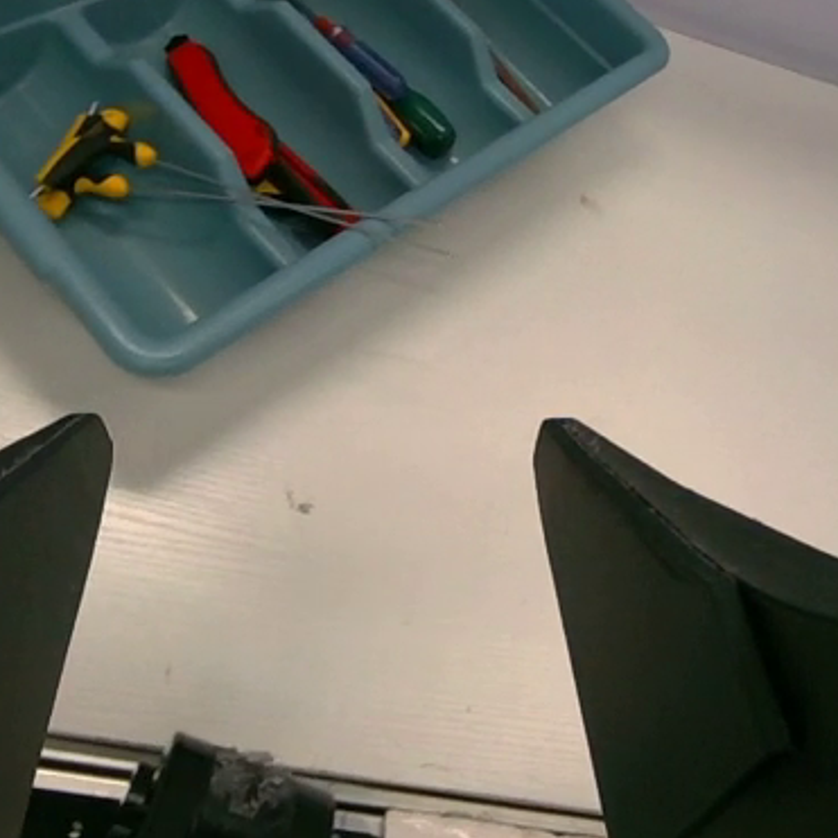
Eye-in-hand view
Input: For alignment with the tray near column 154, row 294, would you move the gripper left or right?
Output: left
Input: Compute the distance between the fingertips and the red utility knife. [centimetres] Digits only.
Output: 44.3
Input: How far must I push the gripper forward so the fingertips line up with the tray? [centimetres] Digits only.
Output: 28.0
